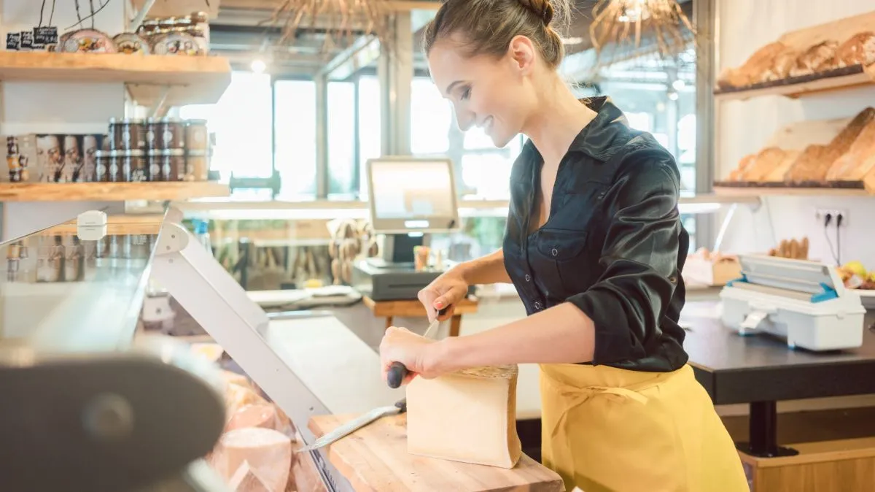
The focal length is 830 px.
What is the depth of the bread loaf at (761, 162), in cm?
427.7
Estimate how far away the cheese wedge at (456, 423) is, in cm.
127.3
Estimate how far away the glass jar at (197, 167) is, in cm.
279.3
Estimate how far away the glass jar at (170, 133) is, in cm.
272.9
